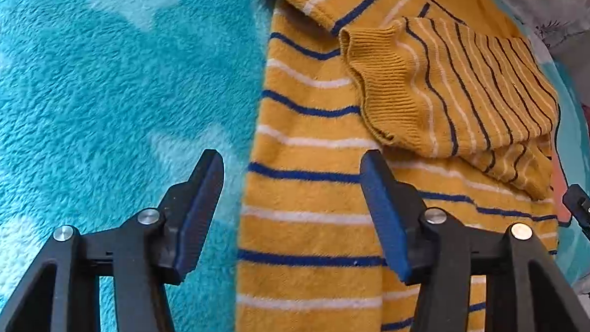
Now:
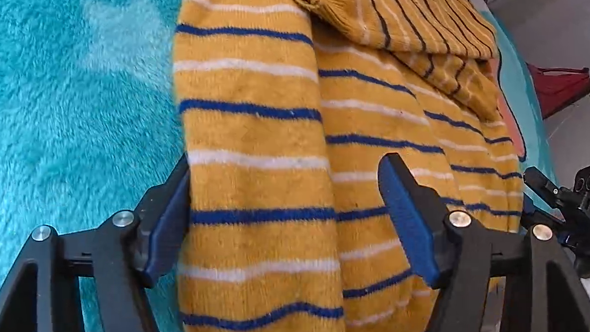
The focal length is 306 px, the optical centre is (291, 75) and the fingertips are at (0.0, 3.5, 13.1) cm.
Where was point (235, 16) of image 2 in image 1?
[308, 153]
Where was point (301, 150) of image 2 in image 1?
[359, 293]
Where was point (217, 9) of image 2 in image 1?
[290, 144]
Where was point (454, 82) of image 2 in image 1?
[512, 171]
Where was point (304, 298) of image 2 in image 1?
out of view
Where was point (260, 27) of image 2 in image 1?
[331, 170]
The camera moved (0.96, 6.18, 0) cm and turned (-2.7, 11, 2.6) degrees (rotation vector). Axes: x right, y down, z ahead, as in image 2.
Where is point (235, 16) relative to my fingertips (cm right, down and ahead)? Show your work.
Match in image 1: (308, 153)
Lens distortion: small
With the camera's turn undone = (308, 153) rotated by (2.7, -11, -2.6) degrees = (252, 139)
Disparity in y = 139 - 16 = 123 px
Pixels from centre = 139 - 75 = 64 px
Depth = (focal length · move down - pixels from centre · move ahead) / disparity = (306 · 6.18 - 64 · 0) / 123 = (1891.08 - 0) / 123 = 1891.08 / 123 = 15.4 cm
Right of the camera ≈ -2.9 cm
Down from the camera ≈ -3.1 cm
From the fingertips = (right, down, depth) - fingertips = (-2.9, -3.1, 15.4) - (0.0, 3.5, 13.1) = (-2.9, -6.6, 2.3) cm
Between the fingers? no
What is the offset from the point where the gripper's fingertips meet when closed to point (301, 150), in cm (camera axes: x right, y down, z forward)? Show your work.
Match in image 1: (359, 293)
Lens distortion: too large to triangulate
Depth by eye ≈ 11.9 cm
Right of the camera = (x - centre x) · depth / focal length = (301 - 291) · 11.9 / 306 = 0.4 cm
Down from the camera = (y - centre y) · depth / focal length = (150 - 75) · 11.9 / 306 = 2.9 cm
From the fingertips = (right, down, depth) - fingertips = (0.4, 2.9, 11.9) - (0.0, 3.5, 13.1) = (0.4, -0.6, -1.2) cm
Between the fingers? yes
